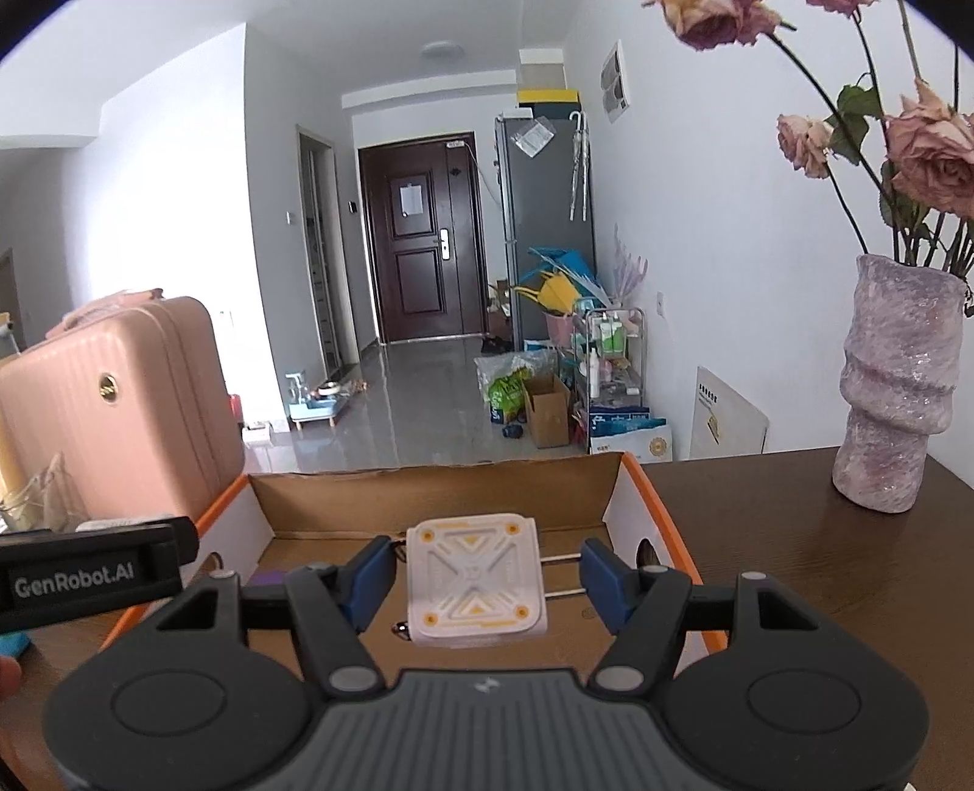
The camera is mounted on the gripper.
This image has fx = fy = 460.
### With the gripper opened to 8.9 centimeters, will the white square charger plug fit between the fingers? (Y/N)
Y

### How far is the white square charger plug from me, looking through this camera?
12.0 centimeters

